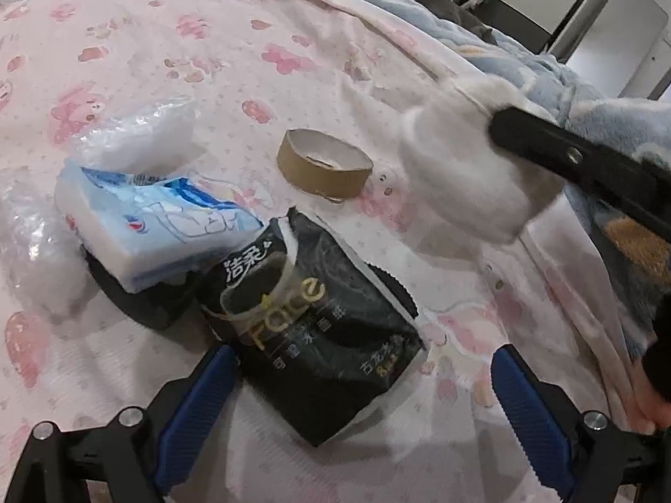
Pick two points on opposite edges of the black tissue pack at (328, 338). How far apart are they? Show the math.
Real size ≈ 6.5 cm
Edge pixels: (249, 244), (378, 396)
Size in pixels = √((378 - 249)² + (396 - 244)²) = 199 px
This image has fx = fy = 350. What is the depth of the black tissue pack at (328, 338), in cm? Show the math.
Distance = focal length · real size / size in pixels = 350 · 6.5 / 199 = 11.4 cm
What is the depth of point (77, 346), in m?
0.089
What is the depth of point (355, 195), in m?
0.199
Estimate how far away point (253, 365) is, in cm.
10.5
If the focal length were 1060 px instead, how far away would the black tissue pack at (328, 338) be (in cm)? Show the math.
Distance = focal length · real size / size in pixels = 1060 · 6.5 / 199 = 34.6 cm
